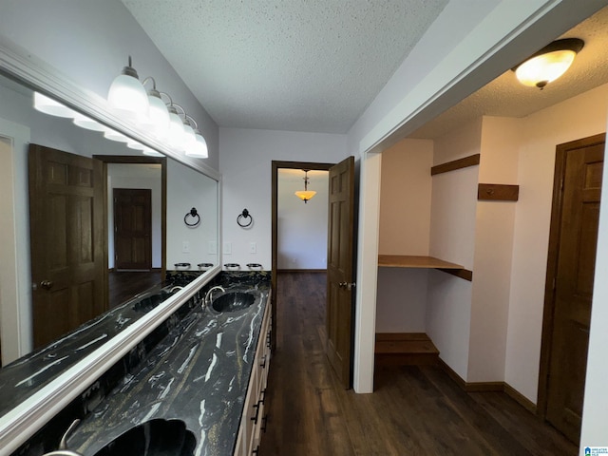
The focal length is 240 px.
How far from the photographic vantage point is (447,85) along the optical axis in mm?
970

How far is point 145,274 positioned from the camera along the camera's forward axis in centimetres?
149

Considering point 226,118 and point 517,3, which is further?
point 226,118

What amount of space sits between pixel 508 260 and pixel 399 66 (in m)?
1.94

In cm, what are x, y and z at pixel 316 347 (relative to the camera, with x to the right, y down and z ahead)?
(15, 142, 287)

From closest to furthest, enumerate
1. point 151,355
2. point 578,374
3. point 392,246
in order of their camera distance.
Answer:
point 151,355 → point 578,374 → point 392,246

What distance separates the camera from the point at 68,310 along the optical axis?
89 centimetres

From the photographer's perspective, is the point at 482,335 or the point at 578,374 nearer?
the point at 578,374

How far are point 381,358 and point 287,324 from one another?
1.37 metres

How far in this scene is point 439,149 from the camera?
2662 millimetres

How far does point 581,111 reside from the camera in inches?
66.3

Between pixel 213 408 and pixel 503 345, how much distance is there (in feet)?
8.42

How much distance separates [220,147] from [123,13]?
155 cm

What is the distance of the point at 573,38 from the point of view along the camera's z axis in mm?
1147

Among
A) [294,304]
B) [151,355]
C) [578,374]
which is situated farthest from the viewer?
[294,304]

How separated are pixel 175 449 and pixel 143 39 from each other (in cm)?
174

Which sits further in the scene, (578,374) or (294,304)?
(294,304)

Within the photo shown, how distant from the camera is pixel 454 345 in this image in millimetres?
2391

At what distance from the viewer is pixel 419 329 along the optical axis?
288cm

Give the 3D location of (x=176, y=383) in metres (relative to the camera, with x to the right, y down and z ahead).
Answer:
(-0.55, 0.67, 1.04)

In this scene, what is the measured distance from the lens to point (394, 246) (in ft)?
9.20

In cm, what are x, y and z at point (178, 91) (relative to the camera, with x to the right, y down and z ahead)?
(-81, -87, 155)

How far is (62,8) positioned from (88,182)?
545 mm
